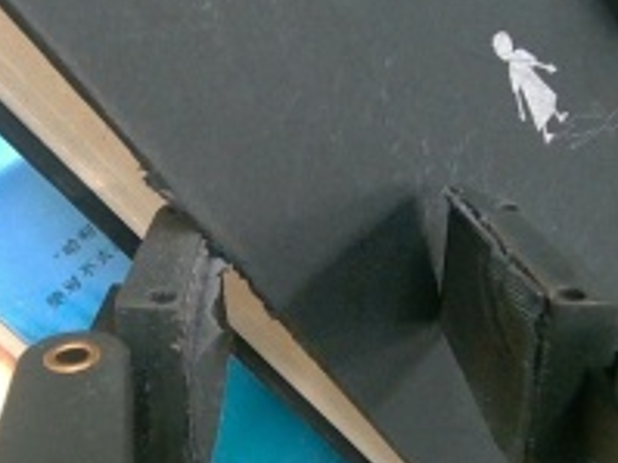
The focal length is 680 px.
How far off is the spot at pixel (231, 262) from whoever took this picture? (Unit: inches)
Approximately 3.3 inches
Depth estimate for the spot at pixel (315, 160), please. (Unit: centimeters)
Approximately 8.9 centimeters
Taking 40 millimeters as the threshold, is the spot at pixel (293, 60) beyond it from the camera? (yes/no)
Yes
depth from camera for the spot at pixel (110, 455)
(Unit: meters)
Approximately 0.054 meters
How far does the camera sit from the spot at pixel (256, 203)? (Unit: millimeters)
Approximately 84 millimeters
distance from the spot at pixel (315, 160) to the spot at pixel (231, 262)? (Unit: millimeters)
Approximately 18 millimeters
